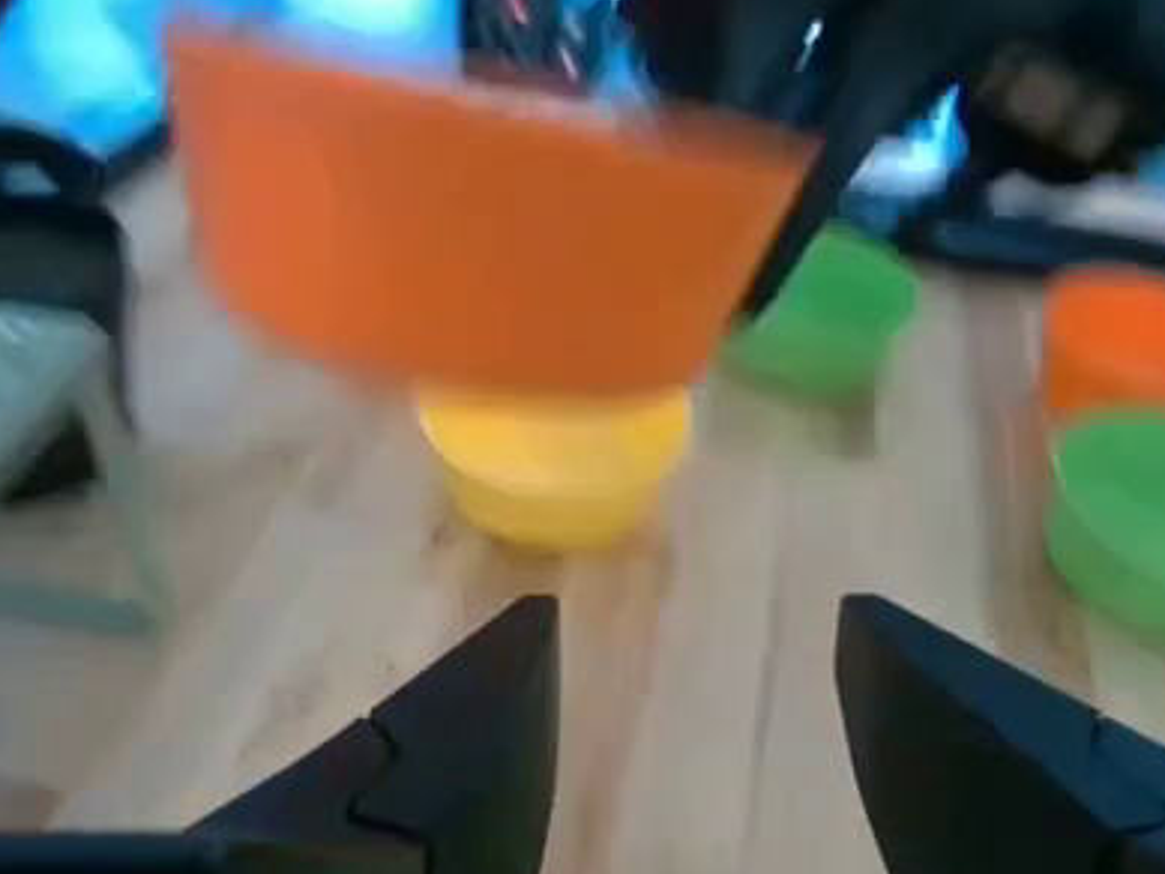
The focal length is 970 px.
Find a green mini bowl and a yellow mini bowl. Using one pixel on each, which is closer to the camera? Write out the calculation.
Green mini bowl: pixel (813, 345), depth ≈ 49.8 cm
Yellow mini bowl: pixel (573, 498), depth ≈ 39.0 cm
Depths: 39.0 < 49.8
Answer: yellow mini bowl
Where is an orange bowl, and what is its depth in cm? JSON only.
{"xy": [1154, 345], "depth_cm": 55.6}
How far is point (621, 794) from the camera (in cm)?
33.9
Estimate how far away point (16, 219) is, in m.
0.43
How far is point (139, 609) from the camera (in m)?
0.38
